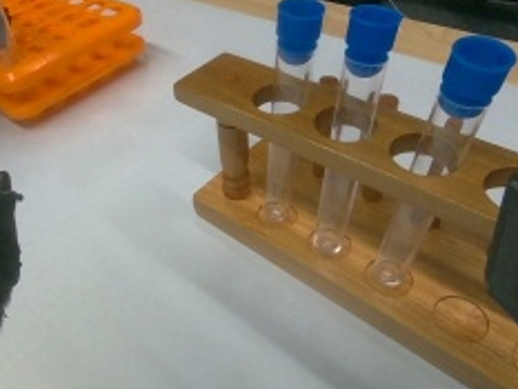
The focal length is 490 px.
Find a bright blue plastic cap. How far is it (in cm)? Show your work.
Location: (374, 18)
Endpoints: (369, 64), (377, 5)
Apparent span = √((377 − 369)² + (64 − 5)²) = 60 px
True span ≈ 2.0 cm
Distance from the camera = focal length × true span ÷ apparent span = 490 × 2.0 ÷ 60 = 16.3 cm
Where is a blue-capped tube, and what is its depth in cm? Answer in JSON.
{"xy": [481, 61], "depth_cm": 12.9}
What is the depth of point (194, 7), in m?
0.478
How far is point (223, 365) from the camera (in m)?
0.202
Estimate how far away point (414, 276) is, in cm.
20.6
